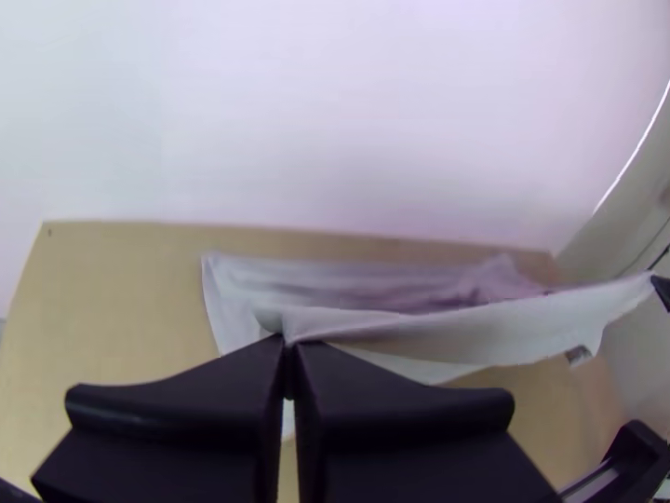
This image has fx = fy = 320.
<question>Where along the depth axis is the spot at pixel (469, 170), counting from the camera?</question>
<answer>545mm</answer>
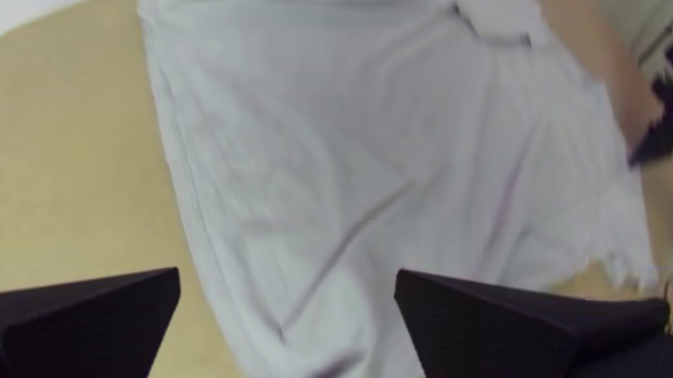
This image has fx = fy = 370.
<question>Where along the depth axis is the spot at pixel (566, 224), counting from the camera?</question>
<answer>371mm</answer>
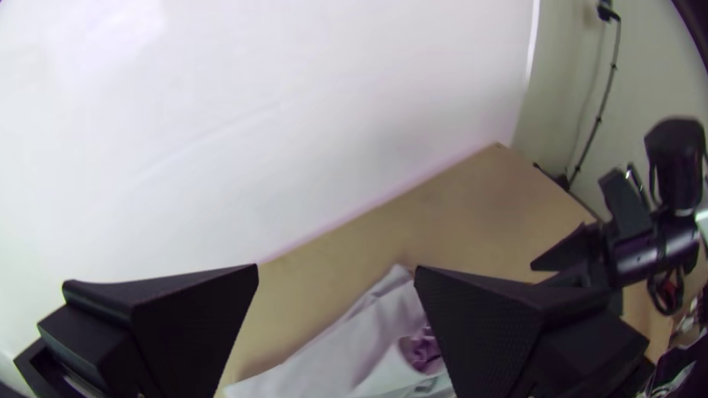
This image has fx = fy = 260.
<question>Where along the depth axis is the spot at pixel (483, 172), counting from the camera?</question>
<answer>554mm</answer>
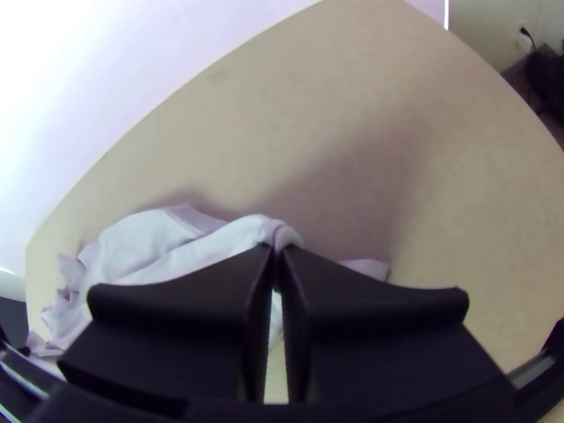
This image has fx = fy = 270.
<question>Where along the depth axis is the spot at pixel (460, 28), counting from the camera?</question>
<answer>515mm</answer>
